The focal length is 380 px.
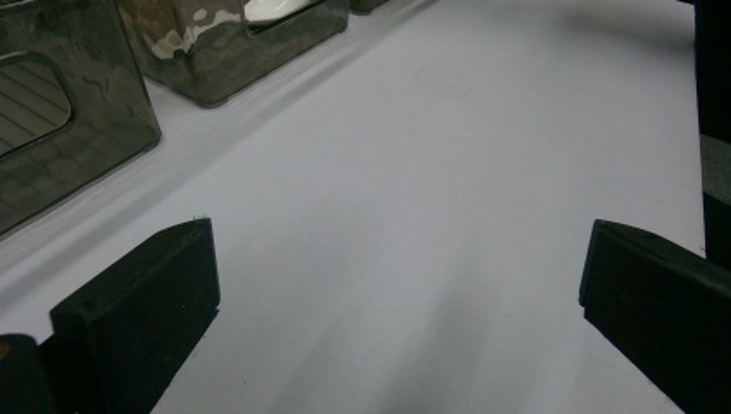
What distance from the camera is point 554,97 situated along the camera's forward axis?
271 mm

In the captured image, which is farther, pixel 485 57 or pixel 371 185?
pixel 485 57

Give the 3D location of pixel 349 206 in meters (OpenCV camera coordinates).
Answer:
(-0.008, -0.001, 0.183)

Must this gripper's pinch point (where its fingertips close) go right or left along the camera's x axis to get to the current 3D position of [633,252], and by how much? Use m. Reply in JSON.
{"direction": "right", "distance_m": 0.044}

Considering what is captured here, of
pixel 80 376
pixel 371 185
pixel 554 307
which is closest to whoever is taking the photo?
pixel 80 376

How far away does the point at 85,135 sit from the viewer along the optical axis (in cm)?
16.0

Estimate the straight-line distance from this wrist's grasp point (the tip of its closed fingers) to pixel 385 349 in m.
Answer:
0.053

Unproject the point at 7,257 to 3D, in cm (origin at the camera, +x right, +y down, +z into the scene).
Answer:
(-14.1, 2.0, 14.7)

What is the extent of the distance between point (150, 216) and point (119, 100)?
0.054 meters

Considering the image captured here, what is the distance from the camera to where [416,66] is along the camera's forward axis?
0.277m

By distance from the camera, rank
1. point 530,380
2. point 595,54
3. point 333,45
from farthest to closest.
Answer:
point 595,54 > point 333,45 > point 530,380

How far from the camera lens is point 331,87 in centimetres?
24.7

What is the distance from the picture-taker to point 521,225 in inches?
7.41

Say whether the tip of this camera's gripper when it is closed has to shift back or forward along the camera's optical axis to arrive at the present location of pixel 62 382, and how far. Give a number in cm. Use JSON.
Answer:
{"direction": "back", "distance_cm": 6.2}

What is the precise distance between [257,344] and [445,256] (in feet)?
0.288

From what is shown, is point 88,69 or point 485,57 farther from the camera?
point 485,57

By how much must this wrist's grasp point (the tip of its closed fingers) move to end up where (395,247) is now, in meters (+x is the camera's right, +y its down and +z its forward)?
(0.004, 0.011, 0.057)

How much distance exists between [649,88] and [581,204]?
0.167 m

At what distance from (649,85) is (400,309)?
0.954ft

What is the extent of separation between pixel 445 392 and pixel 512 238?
82 mm

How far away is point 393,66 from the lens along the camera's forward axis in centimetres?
27.3

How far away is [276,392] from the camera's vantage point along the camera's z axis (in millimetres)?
127

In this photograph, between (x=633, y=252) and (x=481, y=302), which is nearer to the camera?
(x=633, y=252)

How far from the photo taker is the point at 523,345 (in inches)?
5.80

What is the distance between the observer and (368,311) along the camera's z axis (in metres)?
0.149

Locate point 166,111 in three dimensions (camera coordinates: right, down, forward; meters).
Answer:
(-0.114, -0.055, 0.213)

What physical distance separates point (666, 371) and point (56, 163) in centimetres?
21.0
